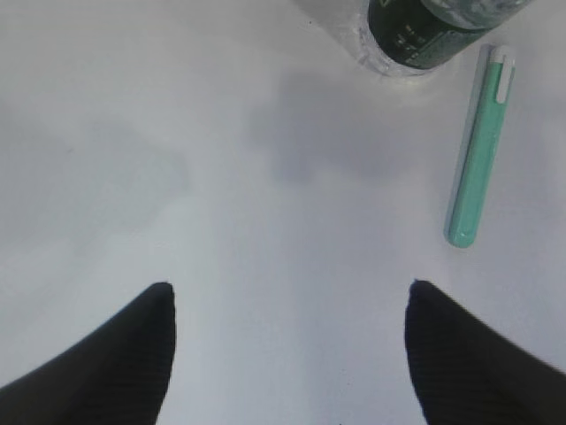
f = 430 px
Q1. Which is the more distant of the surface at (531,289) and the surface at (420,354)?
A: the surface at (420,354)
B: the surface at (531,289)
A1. B: the surface at (531,289)

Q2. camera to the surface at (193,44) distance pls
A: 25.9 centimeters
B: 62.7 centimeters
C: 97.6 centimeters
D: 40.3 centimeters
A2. A: 25.9 centimeters

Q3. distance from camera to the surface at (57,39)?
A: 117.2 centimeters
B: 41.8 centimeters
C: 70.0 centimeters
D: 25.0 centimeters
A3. D: 25.0 centimeters

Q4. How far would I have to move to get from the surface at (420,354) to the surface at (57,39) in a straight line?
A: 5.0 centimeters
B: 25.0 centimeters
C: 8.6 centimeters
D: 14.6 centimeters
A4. B: 25.0 centimeters

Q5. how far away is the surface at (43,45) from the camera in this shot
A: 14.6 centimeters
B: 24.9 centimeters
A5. B: 24.9 centimeters

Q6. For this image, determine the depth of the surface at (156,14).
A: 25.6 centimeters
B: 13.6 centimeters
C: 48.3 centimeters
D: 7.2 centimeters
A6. A: 25.6 centimeters

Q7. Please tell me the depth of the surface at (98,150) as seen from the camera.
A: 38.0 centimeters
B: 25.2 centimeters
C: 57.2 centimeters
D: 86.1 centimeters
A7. B: 25.2 centimeters

